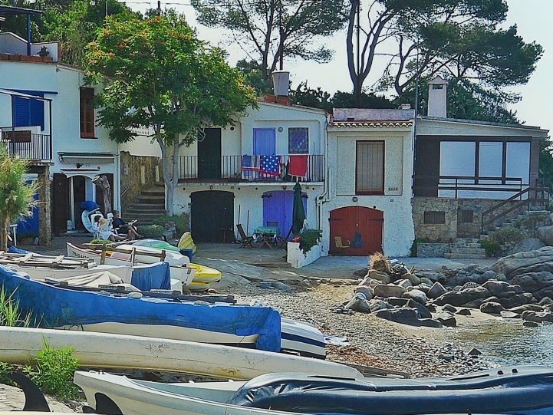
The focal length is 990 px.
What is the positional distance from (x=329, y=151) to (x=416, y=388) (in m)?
31.1

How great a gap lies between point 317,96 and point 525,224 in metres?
12.0

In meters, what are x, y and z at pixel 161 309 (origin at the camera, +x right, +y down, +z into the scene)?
(-1.87, 1.65, 15.83)

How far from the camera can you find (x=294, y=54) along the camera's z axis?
1999 inches

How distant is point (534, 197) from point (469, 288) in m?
11.4

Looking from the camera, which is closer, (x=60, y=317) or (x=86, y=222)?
(x=60, y=317)

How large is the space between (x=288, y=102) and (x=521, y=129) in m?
10.1

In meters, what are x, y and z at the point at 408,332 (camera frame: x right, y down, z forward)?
(3.52, 3.36, 26.49)

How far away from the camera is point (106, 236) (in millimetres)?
31899

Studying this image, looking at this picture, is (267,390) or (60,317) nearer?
(267,390)

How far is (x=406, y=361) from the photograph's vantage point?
21.7 meters

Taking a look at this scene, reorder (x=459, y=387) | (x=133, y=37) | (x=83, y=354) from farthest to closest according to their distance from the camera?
(x=133, y=37), (x=83, y=354), (x=459, y=387)

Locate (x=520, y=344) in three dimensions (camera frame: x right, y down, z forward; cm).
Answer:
(638, 359, 2610)

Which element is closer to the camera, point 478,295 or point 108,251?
point 108,251

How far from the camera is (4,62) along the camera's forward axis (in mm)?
37233

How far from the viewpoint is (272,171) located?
1597 inches

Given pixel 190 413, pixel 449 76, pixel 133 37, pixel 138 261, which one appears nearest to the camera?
pixel 190 413

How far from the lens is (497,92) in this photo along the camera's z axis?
174 feet

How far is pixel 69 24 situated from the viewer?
141ft

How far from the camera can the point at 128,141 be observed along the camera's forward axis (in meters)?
40.7

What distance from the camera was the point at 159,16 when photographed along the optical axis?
127 feet

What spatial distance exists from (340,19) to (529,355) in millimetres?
28629

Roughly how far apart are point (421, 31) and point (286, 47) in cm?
694
